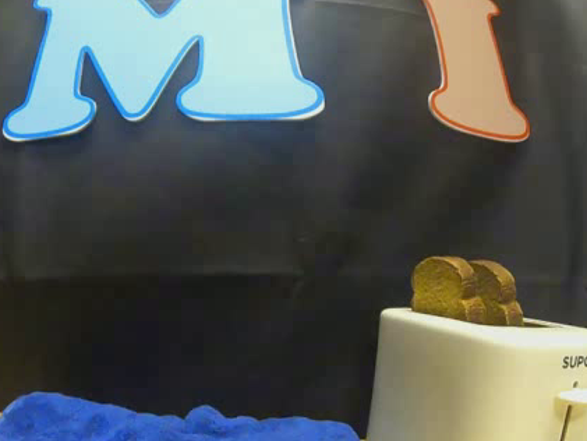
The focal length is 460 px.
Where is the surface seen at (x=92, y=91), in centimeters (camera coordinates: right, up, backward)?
(-20.9, 17.8, -45.1)

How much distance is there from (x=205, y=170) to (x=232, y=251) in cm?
9.9

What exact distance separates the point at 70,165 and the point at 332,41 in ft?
1.124

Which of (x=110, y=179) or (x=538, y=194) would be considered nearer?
(x=110, y=179)

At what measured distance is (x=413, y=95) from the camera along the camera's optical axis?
0.514 m

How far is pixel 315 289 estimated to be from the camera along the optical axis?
1.500 feet

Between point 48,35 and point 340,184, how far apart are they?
0.411 m

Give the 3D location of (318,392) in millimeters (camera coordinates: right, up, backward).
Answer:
(32, -205, -444)

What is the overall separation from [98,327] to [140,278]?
0.074 m

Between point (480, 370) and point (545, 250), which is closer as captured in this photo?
point (480, 370)

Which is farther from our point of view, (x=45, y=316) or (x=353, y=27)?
(x=353, y=27)

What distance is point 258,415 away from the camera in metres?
0.428

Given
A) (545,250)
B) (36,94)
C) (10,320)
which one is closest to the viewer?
(10,320)

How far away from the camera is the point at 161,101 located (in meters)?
0.460

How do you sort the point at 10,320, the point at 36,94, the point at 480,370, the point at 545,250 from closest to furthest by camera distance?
the point at 480,370, the point at 10,320, the point at 36,94, the point at 545,250

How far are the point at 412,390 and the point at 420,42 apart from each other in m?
0.473

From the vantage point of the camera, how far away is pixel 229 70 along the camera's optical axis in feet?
1.563

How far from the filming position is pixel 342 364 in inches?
17.84

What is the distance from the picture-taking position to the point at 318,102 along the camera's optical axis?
0.480m

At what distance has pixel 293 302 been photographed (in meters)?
0.452

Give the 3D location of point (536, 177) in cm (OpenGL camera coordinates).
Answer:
(31.7, 8.5, -52.8)

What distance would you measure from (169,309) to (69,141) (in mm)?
235

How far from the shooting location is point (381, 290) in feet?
1.543
